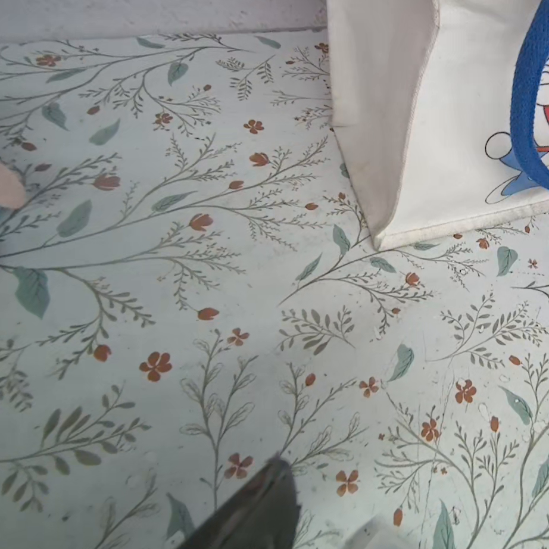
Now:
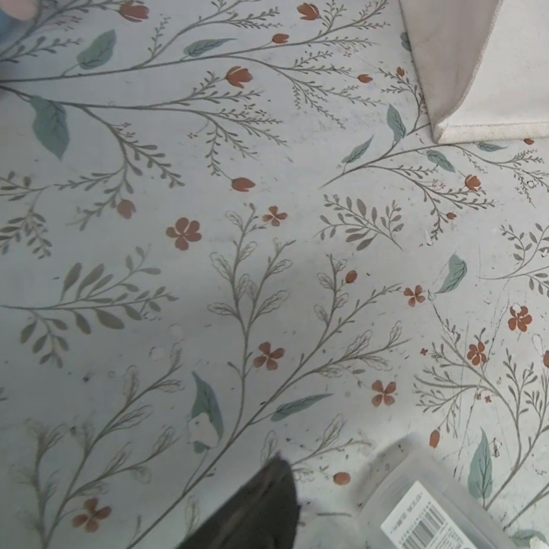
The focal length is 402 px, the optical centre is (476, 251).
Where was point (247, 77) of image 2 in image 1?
[208, 221]
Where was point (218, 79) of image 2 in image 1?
[182, 227]
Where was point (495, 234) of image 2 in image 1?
[436, 320]
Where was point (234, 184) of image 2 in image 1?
[201, 314]
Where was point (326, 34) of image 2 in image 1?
[276, 175]
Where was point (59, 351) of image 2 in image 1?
[39, 496]
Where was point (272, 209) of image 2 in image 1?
[235, 331]
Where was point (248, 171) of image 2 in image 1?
[212, 302]
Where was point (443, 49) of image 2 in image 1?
[374, 176]
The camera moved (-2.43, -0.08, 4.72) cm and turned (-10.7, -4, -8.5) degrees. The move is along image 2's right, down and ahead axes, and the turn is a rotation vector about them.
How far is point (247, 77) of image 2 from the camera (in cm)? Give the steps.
Match in image 1: (208, 221)
Lens distortion: small, but non-square pixels can throw off triangulation
Estimated depth ≈ 26.0 cm
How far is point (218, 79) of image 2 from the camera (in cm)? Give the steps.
Match in image 1: (182, 227)
Lens distortion: small, but non-square pixels can throw off triangulation
Estimated depth ≈ 25.5 cm
